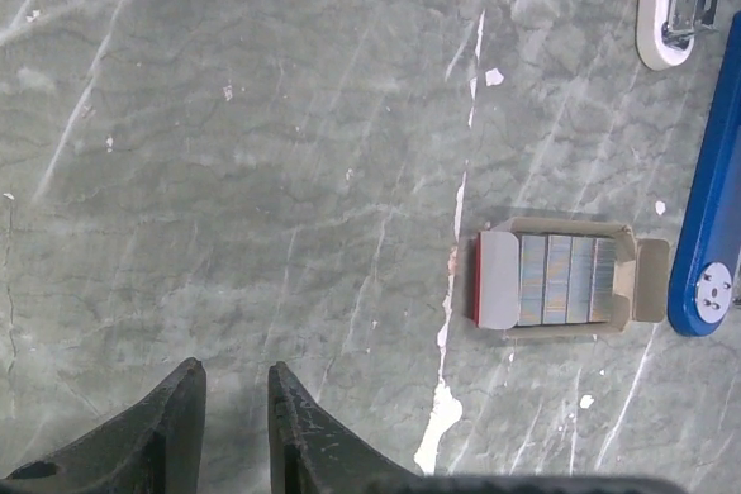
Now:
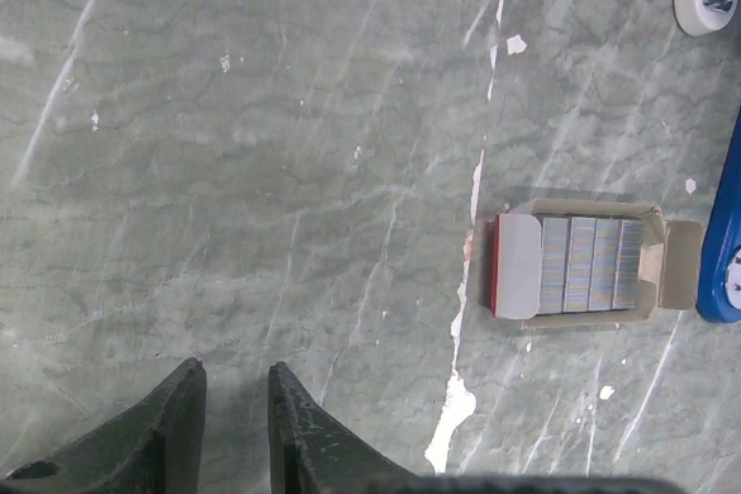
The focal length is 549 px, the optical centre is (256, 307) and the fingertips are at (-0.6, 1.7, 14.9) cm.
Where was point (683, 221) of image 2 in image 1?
[653, 239]
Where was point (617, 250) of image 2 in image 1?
[592, 266]
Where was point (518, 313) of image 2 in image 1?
[499, 324]
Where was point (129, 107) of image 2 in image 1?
[141, 131]
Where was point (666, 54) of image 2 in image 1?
[633, 87]
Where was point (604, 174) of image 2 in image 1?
[579, 195]
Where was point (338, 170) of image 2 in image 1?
[331, 190]
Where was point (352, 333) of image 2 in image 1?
[345, 342]
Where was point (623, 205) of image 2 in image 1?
[597, 225]
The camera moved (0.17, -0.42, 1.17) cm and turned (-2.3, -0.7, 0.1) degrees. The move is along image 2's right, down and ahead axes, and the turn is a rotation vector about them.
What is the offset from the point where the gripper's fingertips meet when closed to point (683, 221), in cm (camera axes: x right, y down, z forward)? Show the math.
Same point in image 1: (653, 239)
Lens distortion: small
Without the rotation = (653, 239) rotated by (2.3, 0.7, -0.1) degrees = (666, 215)
Disparity in x = 666 - 683 = -17 px
Pixels from centre = 666 - 256 = 410 px
Depth = (focal length * move right - pixels from centre * move ahead) / disparity = (549 * 0.17 - 410 * 1.17) / (-17) = (93.33 - 479.7) / (-17) = -386.37 / (-17) = 22.7 cm
Right of the camera ≈ 17.9 cm
Down from the camera ≈ -3.6 cm
Offset = (right, down, depth) - fingertips = (17.9, -3.6, 22.7) - (-0.6, 1.7, 14.9) = (18.5, -5.3, 7.8) cm
Is that point where the fingertips would close? no
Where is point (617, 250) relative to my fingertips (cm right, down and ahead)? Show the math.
Same point in image 1: (592, 266)
Lens distortion: small, but the point shifts too little to triangulate reliably
Depth ≈ 20.7 cm
Right of the camera ≈ 13.8 cm
Down from the camera ≈ -2.2 cm
Offset = (right, down, depth) - fingertips = (13.8, -2.2, 20.7) - (-0.6, 1.7, 14.9) = (14.4, -3.9, 5.8) cm
Is that point where the fingertips would close? no
